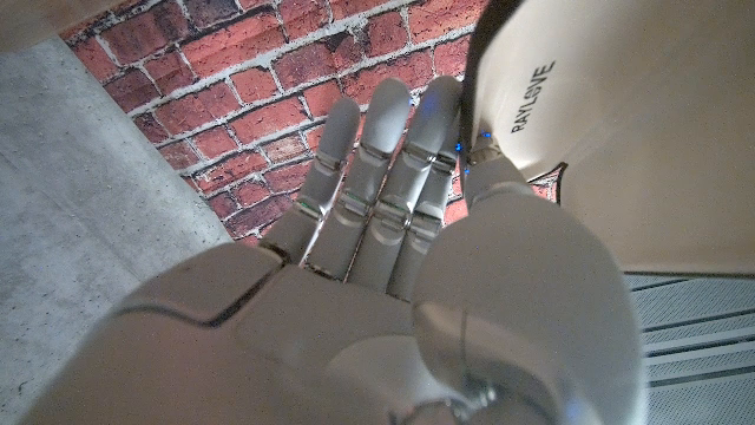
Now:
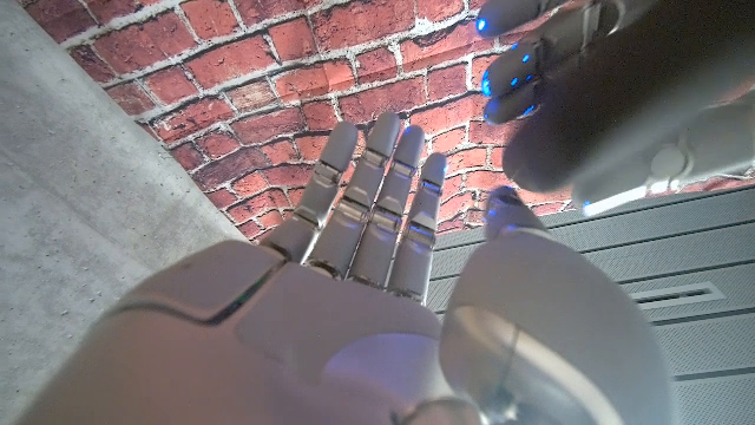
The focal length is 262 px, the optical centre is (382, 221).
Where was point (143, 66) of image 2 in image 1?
[193, 127]
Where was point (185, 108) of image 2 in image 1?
[225, 161]
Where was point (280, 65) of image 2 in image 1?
[311, 121]
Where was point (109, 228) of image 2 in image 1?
[146, 274]
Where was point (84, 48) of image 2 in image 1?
[146, 116]
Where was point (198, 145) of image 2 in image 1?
[233, 194]
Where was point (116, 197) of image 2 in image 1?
[155, 244]
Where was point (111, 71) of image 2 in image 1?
[166, 133]
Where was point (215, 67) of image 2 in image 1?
[254, 125]
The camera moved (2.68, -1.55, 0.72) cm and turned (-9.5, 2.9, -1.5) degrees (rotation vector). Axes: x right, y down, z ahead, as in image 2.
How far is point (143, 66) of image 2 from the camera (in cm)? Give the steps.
Match in image 1: (193, 127)
Lens distortion: small, but non-square pixels can throw off triangulation
Depth by eye ≈ 51.1 cm
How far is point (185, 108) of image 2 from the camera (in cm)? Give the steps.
Match in image 1: (225, 161)
Lens distortion: small, but non-square pixels can throw off triangulation
Depth by eye ≈ 57.8 cm
